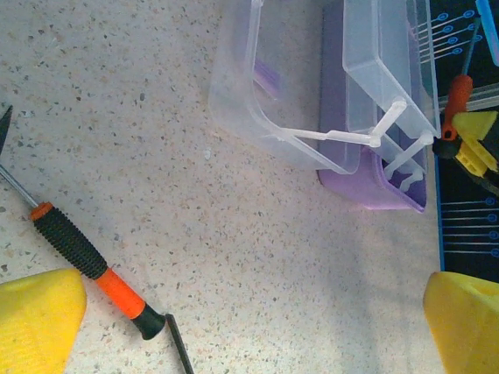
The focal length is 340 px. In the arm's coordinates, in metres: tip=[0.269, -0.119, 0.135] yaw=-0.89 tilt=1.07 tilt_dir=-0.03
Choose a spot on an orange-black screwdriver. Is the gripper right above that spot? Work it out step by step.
Orange-black screwdriver: pixel (82, 257)
Spot straight below the gripper: (65, 270)
Gap right in the picture: about 0.003 m
Gap up in the picture: about 0.007 m
Picture right, in the arm's axes = (cos(yaw), sin(yaw)) = (cos(-0.89), sin(-0.89)) = (0.629, -0.777)
Picture up, in the arm's axes = (-sin(yaw), cos(yaw)) = (0.777, 0.629)
Move = gap right * picture right + gap up * picture up = 0.003 * (0.629, -0.777) + 0.007 * (0.777, 0.629) = (0.007, 0.002) m
Goal = tip + move = (0.269, -0.119) + (0.007, 0.002) = (0.276, -0.117) m
Length of the move = sqrt(0.007^2 + 0.002^2) = 0.007 m
Lined up (within 0.02 m)? 0.007 < 0.02, so yes
